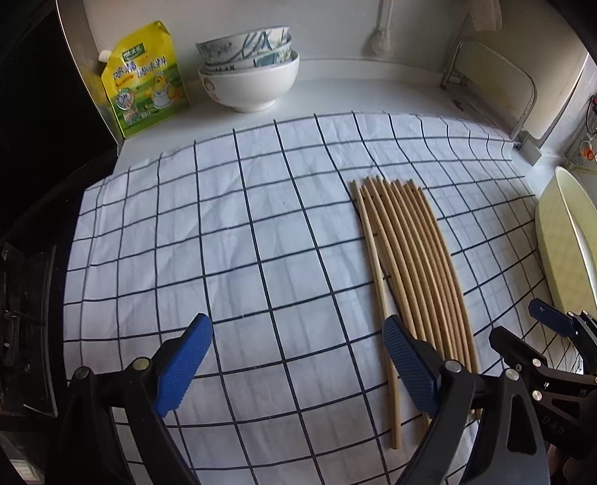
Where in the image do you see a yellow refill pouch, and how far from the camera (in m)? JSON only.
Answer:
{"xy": [145, 80], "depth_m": 0.235}

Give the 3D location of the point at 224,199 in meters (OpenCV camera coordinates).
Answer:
(-0.070, -0.041, 0.213)

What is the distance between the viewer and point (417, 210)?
207 mm

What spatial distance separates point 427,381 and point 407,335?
2.7 cm

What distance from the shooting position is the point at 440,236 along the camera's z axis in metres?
0.194

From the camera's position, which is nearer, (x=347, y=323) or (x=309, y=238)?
(x=347, y=323)

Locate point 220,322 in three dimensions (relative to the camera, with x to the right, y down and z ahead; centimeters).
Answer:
(-5.9, 5.9, 16.1)

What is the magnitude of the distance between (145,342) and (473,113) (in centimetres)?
63.6

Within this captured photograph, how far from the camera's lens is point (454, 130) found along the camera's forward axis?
0.842 feet

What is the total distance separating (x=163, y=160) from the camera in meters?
0.228

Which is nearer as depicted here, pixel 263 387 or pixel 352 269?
pixel 263 387

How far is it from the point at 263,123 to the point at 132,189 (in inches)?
6.72

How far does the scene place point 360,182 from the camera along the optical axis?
0.734 ft

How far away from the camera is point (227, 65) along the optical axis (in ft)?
0.657

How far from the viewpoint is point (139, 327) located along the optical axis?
0.155m

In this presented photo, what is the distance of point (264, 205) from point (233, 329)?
0.361 feet

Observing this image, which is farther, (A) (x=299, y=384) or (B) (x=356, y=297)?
(B) (x=356, y=297)

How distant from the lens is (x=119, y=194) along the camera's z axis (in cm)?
21.5
